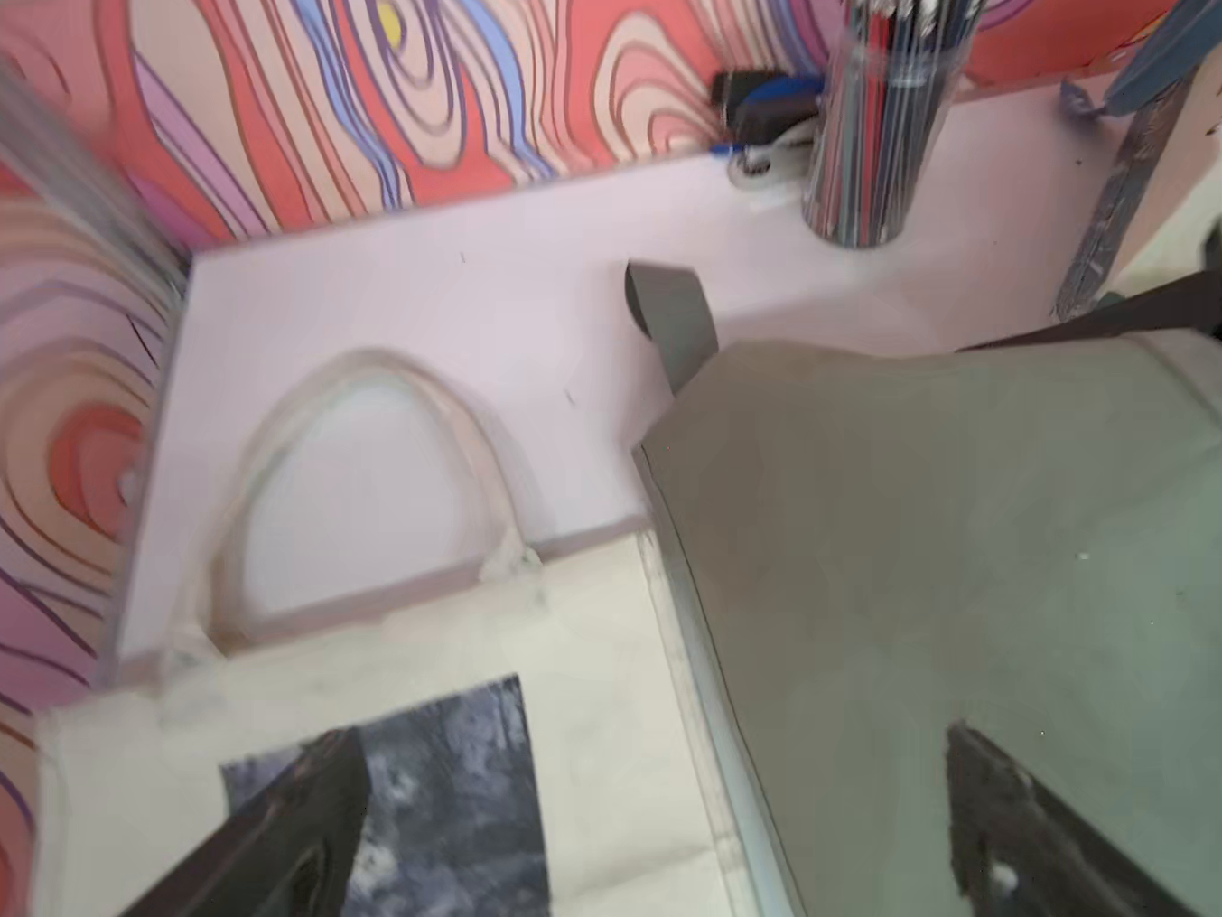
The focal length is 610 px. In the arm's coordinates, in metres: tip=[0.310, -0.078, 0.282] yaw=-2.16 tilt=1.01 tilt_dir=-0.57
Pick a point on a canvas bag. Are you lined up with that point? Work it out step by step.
Canvas bag: at (572, 626)
Going straight down, the gripper lands at: (665, 799)
Gap right in the image ≈ -0.053 m
Gap up in the image ≈ 0.083 m
Image right, in the arm's axes = (cos(yaw), sin(yaw)) = (cos(-2.16), sin(-2.16)) = (-0.556, -0.831)
Image up, in the arm's axes = (-sin(yaw), cos(yaw)) = (0.831, -0.556)
Move = gap right · image right + gap up · image up = -0.053 · (-0.556, -0.831) + 0.083 · (0.831, -0.556) = (0.098, -0.002) m
New position = tip + move = (0.310, -0.078) + (0.098, -0.002) = (0.408, -0.080) m
Distance to move = √(0.098² + (-0.002)²) = 0.098 m
Lined up (within 0.02 m)? 0.098 ≥ 0.02, so no
